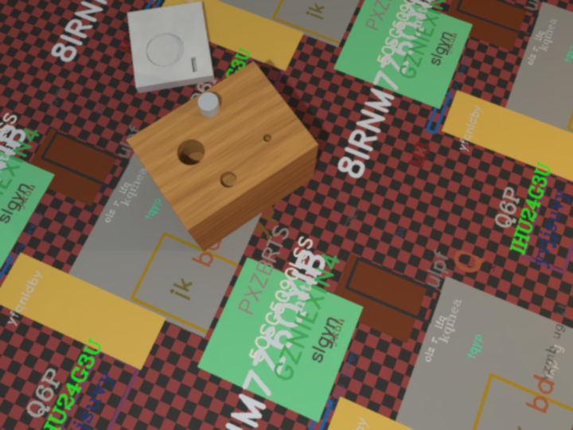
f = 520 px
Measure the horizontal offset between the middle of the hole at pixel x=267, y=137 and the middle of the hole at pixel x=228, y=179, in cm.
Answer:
approximately 4 centimetres
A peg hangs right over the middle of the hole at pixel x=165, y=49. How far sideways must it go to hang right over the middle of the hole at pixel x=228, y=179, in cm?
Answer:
approximately 17 centimetres
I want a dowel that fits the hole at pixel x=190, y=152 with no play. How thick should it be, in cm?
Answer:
approximately 2 centimetres
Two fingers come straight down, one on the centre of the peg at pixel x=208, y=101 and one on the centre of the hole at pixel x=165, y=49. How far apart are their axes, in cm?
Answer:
approximately 11 centimetres
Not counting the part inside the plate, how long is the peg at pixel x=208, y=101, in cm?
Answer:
approximately 1 centimetre
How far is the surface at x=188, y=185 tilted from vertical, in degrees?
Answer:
approximately 90 deg
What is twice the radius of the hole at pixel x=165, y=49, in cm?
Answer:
approximately 4 centimetres
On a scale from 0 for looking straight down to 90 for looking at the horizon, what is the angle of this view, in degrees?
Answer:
approximately 15 deg
